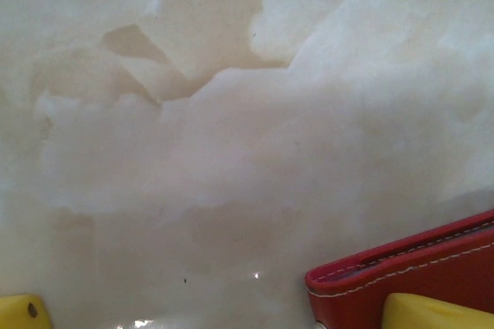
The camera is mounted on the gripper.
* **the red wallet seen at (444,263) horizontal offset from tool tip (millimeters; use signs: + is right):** +62
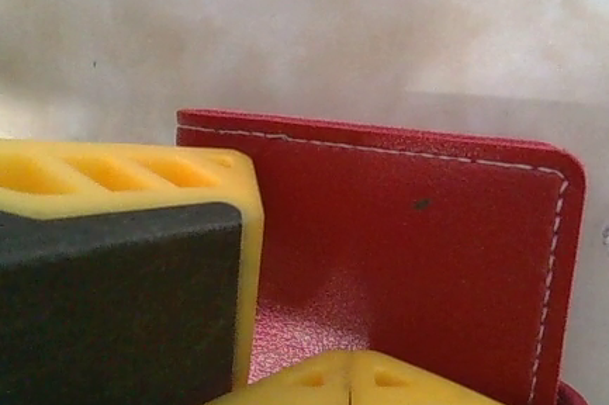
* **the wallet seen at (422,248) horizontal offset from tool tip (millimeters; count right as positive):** +12
